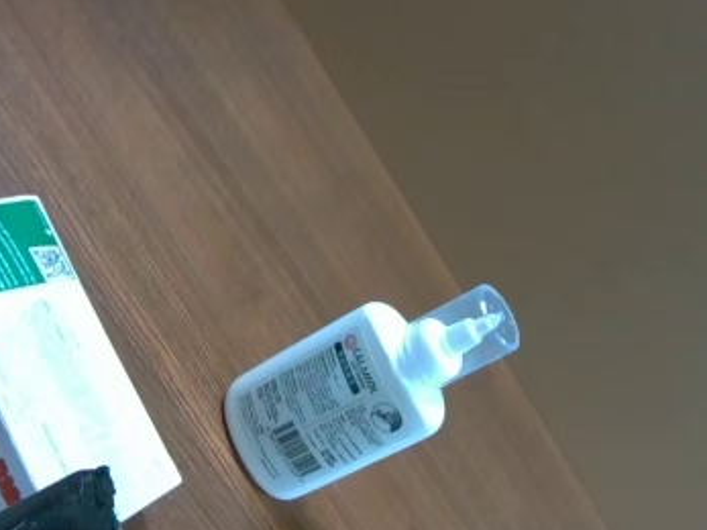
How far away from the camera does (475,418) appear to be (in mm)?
531

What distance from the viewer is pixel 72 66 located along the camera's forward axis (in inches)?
14.21

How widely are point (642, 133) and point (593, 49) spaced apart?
8.2 cm

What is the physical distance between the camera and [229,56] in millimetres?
499

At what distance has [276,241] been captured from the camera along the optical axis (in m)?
0.43

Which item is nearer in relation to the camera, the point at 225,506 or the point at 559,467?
the point at 225,506

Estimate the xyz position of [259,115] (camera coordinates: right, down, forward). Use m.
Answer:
(-0.066, -0.108, 0.492)

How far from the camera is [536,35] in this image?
1.806 ft

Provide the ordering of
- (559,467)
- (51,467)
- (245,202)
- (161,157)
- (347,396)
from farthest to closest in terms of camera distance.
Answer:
1. (559,467)
2. (245,202)
3. (161,157)
4. (347,396)
5. (51,467)

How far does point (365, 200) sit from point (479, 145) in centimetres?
12.1

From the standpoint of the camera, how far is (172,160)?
387 millimetres

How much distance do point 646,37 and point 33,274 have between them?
481 mm

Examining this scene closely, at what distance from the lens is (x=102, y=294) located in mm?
302

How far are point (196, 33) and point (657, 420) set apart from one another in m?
0.52

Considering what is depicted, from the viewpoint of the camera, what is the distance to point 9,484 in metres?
0.22

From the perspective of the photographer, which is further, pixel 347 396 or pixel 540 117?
pixel 540 117

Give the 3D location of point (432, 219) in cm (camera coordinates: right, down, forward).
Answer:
(7.8, -4.4, 63.2)

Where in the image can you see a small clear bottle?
(367, 392)
